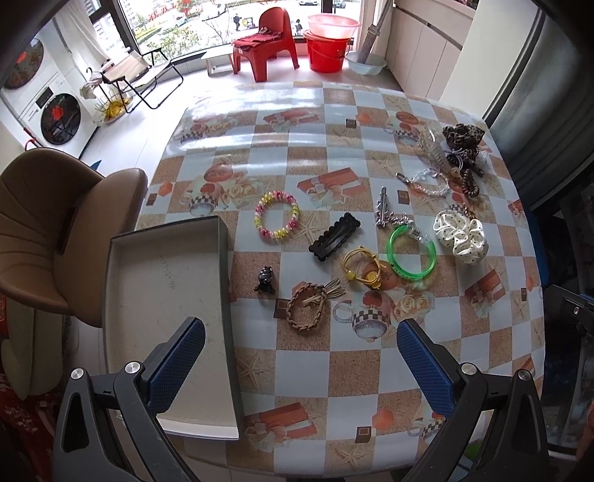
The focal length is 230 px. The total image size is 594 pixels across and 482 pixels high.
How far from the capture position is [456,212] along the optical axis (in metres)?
0.296

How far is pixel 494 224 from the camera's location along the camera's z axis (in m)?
0.313

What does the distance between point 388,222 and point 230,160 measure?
27.9cm

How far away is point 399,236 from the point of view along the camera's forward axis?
1.016 feet

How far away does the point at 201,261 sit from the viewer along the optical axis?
300mm

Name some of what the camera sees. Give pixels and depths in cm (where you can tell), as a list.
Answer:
- shallow grey tray [167, 297]: 28.4 cm
- pink-and-yellow bead bracelet [277, 215]
- black hair clip [334, 237]: 30.6 cm
- yellow cord bracelet [362, 267]
- brown braided bracelet [306, 306]
- tabletop [334, 371]: 25.6 cm

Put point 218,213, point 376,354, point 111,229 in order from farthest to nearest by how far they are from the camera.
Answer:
point 111,229
point 218,213
point 376,354

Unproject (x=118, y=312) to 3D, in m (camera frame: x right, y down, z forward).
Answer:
(-0.290, 0.095, 0.275)

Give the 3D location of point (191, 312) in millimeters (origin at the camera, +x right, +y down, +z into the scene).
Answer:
(-147, 80, 278)

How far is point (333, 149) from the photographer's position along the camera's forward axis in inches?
14.27

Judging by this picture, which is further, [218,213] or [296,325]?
[218,213]

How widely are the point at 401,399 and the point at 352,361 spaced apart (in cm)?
9.4

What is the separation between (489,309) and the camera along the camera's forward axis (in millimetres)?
268

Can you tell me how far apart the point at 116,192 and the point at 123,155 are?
1.078 m

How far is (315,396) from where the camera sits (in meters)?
0.246

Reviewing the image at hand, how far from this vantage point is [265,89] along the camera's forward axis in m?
0.418

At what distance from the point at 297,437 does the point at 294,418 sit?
0.030 meters
